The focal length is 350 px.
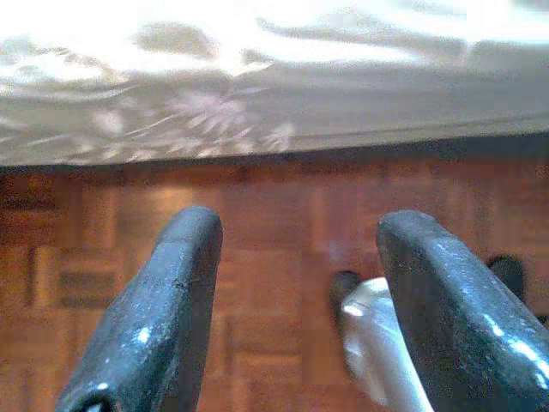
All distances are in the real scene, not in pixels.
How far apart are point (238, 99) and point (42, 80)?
0.18m

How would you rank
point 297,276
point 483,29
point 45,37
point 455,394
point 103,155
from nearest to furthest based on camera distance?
point 455,394
point 483,29
point 45,37
point 103,155
point 297,276

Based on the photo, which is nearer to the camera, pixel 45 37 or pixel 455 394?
pixel 455 394

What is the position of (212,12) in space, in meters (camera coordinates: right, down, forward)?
(-0.048, -0.150, 0.267)

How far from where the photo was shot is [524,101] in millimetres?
318

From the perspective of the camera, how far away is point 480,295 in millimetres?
60

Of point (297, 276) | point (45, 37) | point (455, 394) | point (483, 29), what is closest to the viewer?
point (455, 394)

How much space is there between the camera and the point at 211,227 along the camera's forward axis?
87mm

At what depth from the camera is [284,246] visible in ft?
2.22

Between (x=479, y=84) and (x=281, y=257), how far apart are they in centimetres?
46.6

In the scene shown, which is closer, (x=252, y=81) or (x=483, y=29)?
(x=483, y=29)

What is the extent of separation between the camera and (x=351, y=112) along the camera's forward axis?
35.1 centimetres

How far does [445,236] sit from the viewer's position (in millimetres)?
77

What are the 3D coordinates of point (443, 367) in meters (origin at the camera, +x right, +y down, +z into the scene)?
(0.034, 0.032, 0.067)

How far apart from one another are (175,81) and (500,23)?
0.26 m

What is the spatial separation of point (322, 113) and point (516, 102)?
0.18m

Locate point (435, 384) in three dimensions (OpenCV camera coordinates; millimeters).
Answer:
(34, 38, 71)

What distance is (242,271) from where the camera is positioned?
0.69m

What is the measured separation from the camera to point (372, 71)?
28.2 centimetres

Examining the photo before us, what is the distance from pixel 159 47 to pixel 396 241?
0.896 ft

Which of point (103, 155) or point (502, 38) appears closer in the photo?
point (502, 38)

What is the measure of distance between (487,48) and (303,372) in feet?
2.03

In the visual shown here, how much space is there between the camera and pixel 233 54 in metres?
0.28
